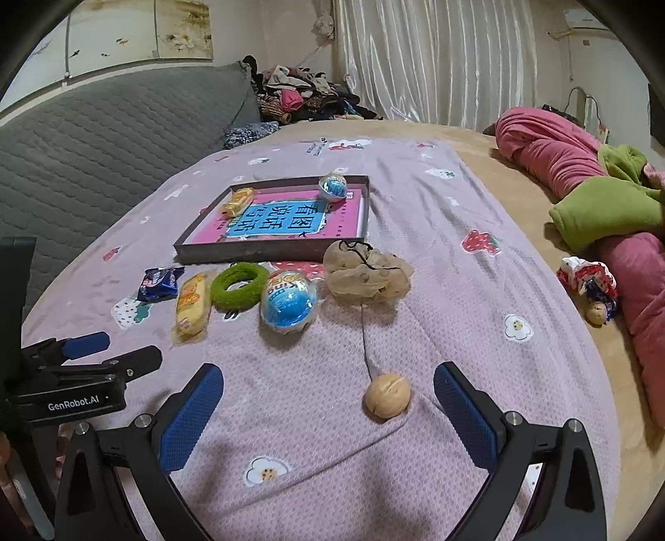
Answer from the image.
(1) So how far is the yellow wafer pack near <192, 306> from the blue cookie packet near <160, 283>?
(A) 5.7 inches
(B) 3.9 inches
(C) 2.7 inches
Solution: B
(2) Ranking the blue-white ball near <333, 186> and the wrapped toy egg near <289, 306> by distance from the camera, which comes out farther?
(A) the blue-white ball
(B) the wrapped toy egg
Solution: A
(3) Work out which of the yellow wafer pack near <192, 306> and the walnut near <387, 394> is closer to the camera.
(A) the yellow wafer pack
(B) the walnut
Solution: B
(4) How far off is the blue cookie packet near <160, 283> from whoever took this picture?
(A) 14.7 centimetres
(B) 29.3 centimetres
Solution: B
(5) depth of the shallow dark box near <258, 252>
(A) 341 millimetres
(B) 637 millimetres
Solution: A
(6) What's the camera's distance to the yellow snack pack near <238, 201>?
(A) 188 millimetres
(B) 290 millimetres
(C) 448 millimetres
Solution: C
